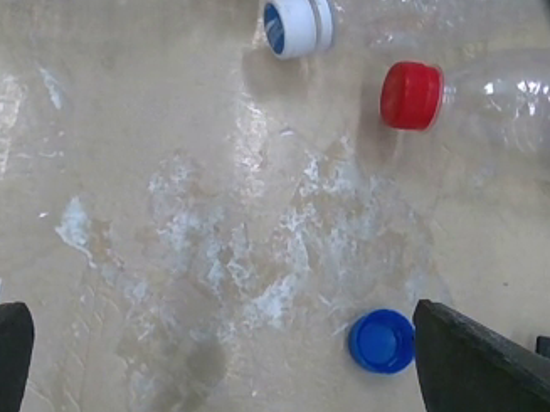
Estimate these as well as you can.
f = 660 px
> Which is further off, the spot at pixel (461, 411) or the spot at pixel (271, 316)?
spot at pixel (271, 316)
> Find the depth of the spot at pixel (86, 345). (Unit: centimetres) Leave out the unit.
29.6
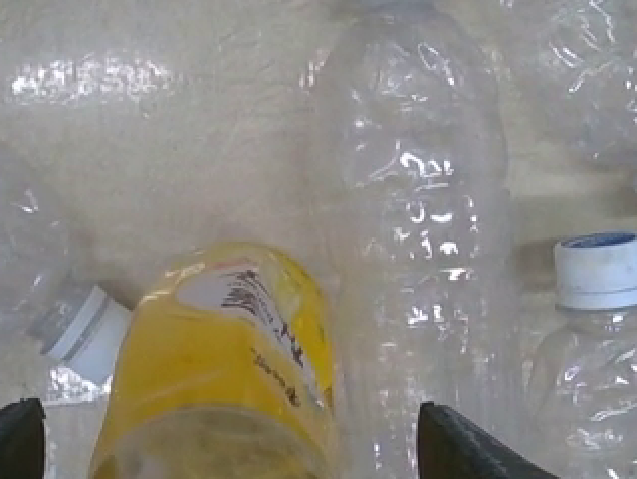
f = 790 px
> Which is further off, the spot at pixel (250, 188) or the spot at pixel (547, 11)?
spot at pixel (250, 188)
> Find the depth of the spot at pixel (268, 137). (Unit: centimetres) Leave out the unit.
29.6
